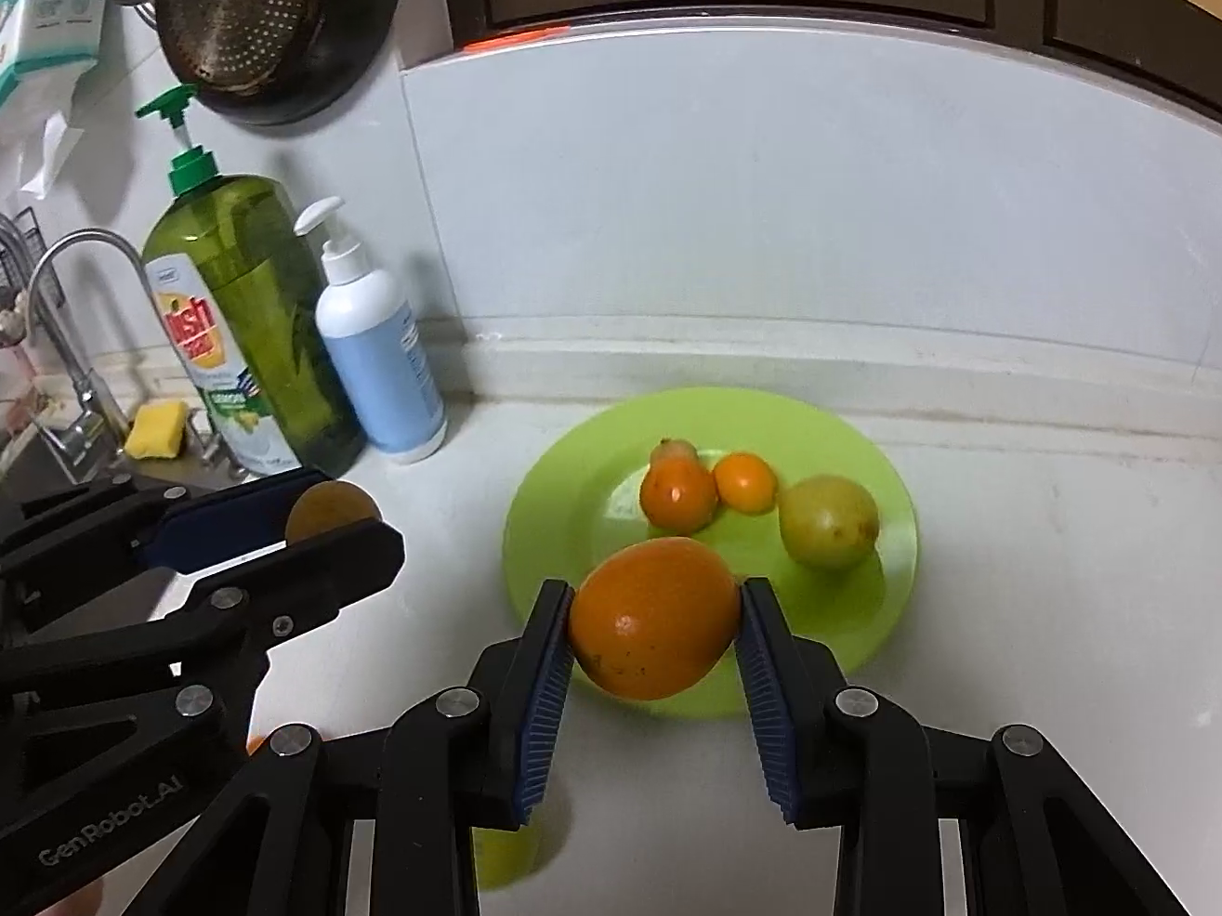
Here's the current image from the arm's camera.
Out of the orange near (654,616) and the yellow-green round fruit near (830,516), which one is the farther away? yellow-green round fruit
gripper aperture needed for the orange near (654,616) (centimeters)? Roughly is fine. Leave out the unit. 3
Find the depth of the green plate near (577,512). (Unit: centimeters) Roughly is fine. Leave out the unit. 32
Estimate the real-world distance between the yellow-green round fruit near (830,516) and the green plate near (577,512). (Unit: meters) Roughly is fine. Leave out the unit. 0.14
